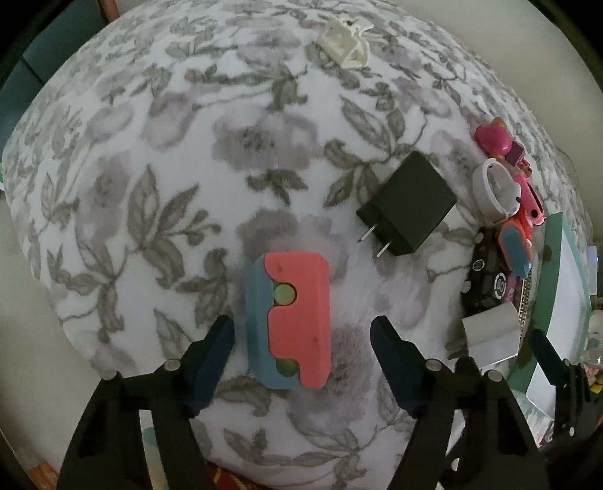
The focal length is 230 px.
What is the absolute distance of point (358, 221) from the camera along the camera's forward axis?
139 mm

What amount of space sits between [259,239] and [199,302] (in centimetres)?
5.1

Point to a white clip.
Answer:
(345, 38)

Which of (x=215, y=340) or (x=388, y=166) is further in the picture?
(x=388, y=166)

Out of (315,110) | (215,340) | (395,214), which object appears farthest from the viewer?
(315,110)

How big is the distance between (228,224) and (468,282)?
172mm

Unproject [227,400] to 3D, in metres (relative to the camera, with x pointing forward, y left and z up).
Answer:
(0.117, 0.044, -0.086)

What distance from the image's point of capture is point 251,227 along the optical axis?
13.1cm

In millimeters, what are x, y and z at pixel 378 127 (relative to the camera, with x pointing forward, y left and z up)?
(149, -60, 100)

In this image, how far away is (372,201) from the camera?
0.116 metres

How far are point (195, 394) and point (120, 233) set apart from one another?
0.397ft

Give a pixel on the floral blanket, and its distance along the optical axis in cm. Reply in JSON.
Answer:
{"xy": [151, 189], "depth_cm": 12.6}

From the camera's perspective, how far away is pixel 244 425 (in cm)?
11.6

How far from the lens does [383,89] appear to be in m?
0.156

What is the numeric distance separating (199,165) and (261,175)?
4.3cm

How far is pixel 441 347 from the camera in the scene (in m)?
0.137

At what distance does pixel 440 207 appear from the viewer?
117 mm

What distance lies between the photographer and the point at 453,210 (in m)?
0.150
